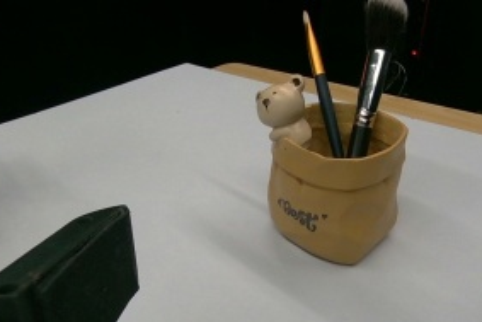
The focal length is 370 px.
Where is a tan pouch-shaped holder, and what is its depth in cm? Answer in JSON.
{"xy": [332, 195], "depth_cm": 19.9}
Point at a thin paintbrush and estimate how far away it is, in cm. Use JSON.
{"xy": [314, 55], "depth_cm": 23.8}
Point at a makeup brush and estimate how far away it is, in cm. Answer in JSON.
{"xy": [382, 19], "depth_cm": 21.4}
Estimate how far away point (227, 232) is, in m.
0.265
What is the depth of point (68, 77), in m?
1.048
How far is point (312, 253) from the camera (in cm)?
23.5
